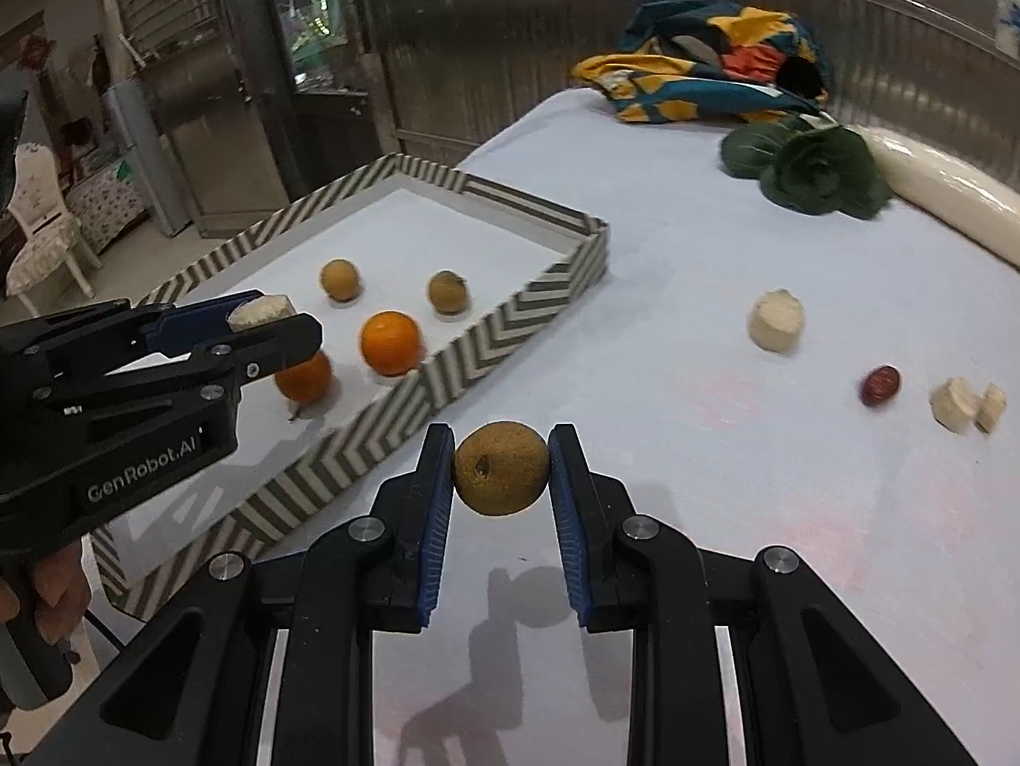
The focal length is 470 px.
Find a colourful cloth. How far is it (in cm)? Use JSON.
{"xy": [772, 69], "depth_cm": 42.9}
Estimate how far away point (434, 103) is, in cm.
102.1
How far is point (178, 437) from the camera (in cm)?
9.0
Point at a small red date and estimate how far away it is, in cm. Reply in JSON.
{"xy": [881, 384], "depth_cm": 17.9}
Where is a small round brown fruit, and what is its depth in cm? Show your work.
Pixel: (498, 459)
Opposite edges: (500, 421), (500, 515)
Apparent size = 515 - 421 = 94 px
True size ≈ 2.3 cm
Depth = focal length · true size / apparent size = 470 · 2.3 / 94 = 11.5 cm
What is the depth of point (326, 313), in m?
0.29
